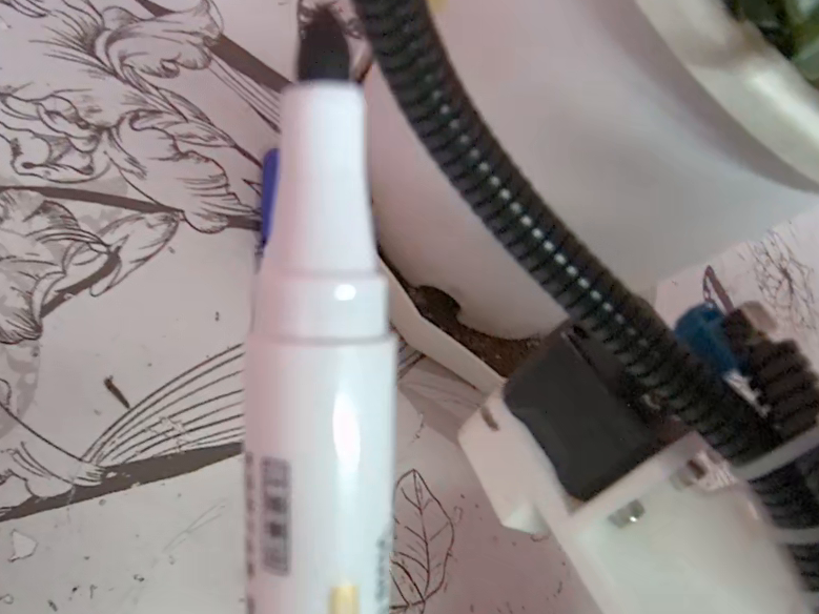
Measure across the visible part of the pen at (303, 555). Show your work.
Real span ~ 1.3 cm
Opposite edges: (244, 555), (391, 556)
Apparent span = sqrt((391 - 244)**2 + (556 - 555)**2) = 147 px
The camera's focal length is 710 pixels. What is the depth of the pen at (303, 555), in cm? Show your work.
Distance = focal length * real span / apparent span = 710 * 1.3 / 147 = 6.3 cm
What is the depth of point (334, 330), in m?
0.06
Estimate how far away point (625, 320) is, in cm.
12.5
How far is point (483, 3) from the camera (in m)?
0.20
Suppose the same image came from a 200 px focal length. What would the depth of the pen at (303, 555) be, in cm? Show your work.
Distance = focal length * real span / apparent span = 200 * 1.3 / 147 = 1.8 cm
